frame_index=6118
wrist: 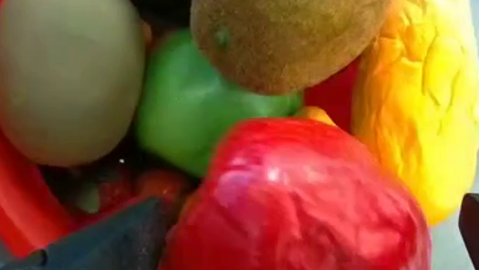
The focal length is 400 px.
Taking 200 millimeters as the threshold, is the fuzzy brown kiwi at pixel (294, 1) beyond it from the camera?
no
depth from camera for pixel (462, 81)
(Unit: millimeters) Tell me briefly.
Roughly 147 millimeters.
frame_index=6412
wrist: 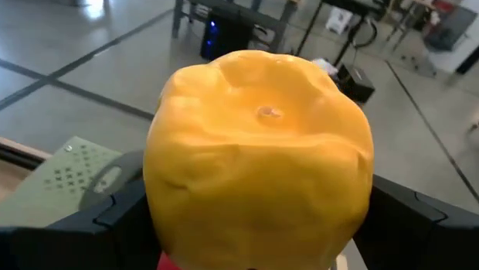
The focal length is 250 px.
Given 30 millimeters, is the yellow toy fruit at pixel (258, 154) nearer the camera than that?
no
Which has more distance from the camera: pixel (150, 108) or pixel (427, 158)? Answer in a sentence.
Pixel (427, 158) is further away.
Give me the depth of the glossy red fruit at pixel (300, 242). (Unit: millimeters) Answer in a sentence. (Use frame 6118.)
It's about 90 millimeters away.
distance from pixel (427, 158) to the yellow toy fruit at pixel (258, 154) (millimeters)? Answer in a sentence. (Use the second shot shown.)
It comes to 3121 millimeters.
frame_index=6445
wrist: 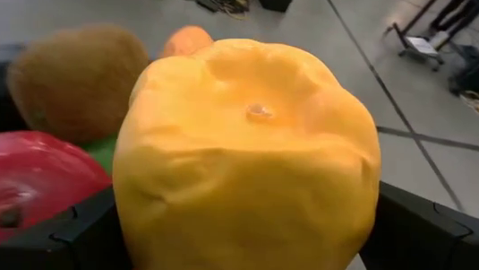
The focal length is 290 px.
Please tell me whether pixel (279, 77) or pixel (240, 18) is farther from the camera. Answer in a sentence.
I think pixel (240, 18).
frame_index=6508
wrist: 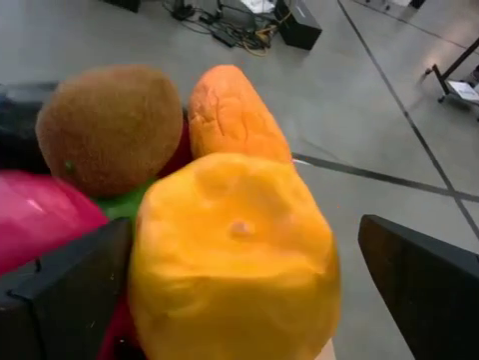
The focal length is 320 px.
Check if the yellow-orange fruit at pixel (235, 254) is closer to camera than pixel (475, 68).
yes
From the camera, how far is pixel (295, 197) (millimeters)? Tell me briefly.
Approximately 113 millimeters.
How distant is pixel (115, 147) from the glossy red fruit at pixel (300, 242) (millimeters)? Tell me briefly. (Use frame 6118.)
Estimated: 110 millimeters.
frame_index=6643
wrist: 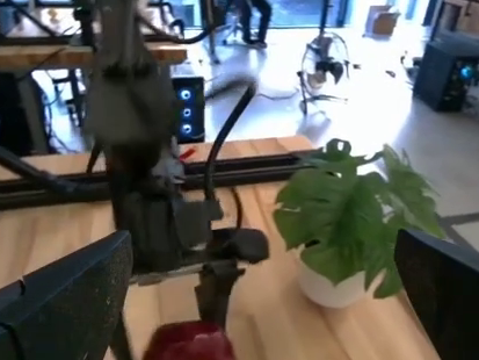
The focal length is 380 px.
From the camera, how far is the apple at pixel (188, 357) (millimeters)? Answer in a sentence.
It's about 245 millimeters away.
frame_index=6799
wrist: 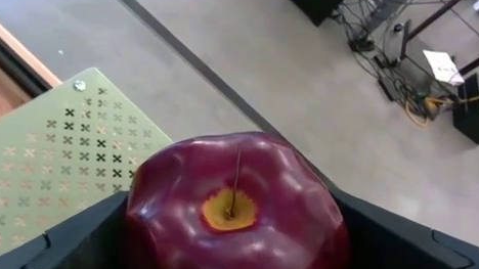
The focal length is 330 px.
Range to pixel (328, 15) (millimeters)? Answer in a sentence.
That's 2571 millimeters.
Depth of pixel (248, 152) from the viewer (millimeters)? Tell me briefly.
Somewhere near 91 millimeters.
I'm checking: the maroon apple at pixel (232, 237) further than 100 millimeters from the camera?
no
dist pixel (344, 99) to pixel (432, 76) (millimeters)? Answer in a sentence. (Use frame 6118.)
That's roughly 41 millimeters.
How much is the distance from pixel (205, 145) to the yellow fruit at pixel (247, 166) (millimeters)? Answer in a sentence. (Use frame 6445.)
I get 11 millimeters.
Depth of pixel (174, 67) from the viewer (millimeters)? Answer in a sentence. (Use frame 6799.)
It's 1697 millimeters away.
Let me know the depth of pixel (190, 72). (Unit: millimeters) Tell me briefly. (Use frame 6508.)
Somewhere near 2192 millimeters.
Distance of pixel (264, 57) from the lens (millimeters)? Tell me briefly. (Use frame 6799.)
2120 millimeters, roughly.
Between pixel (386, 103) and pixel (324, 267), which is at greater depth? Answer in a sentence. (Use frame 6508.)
My answer is pixel (386, 103).
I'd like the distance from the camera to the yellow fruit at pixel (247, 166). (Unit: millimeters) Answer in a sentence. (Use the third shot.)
I'd estimate 66 millimeters.
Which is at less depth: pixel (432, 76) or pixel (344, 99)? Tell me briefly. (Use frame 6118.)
Going with pixel (432, 76).
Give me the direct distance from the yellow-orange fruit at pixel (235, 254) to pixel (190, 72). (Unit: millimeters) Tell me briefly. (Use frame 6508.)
Somewhere around 2248 millimeters.
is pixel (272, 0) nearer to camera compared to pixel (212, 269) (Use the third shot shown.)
no
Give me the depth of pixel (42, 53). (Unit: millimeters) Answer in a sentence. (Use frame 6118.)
The camera is 139 millimeters from pixel (42, 53).
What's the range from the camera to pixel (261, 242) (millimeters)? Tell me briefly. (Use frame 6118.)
Estimated at 91 millimeters.
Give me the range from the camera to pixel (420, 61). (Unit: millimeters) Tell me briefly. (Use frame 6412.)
Somewhere near 4746 millimeters.
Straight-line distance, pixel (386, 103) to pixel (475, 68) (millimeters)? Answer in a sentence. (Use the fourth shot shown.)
They're about 1471 millimeters apart.
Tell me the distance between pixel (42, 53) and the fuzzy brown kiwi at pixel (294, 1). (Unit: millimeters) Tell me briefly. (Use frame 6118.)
Estimated: 83 millimeters.
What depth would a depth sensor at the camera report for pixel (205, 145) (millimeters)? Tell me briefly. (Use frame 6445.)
Somewhere near 67 millimeters.
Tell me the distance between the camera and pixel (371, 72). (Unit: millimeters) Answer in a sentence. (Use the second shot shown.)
It's about 3885 millimeters away.
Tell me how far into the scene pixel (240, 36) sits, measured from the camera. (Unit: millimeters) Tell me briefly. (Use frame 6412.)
Depth: 2581 millimeters.
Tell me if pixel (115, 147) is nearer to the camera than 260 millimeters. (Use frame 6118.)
yes
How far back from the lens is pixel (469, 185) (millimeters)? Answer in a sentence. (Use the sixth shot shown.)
It's 2482 millimeters away.
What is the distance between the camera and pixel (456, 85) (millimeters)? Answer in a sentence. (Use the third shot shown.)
That's 3436 millimeters.
